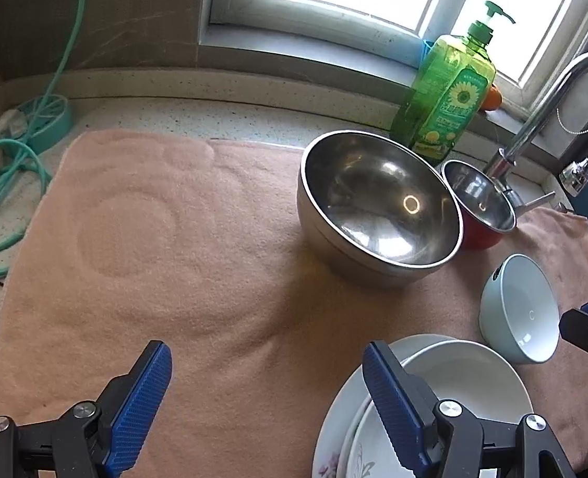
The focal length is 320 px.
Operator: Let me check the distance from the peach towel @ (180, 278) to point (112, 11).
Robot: 0.381 m.
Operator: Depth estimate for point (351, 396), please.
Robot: 0.191 m.
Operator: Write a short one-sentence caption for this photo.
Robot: A robot gripper reaches over dishes set out on a towel by a window.
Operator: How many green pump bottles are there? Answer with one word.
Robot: One
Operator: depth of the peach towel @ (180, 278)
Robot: 0.235 m.
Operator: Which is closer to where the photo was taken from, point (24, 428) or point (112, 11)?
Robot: Point (24, 428).
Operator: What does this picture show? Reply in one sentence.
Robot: Bowls, a cup and plates rest on a peach-coloured towel beside a window, with a green soap bottle behind them and gripper fingers in the foreground.
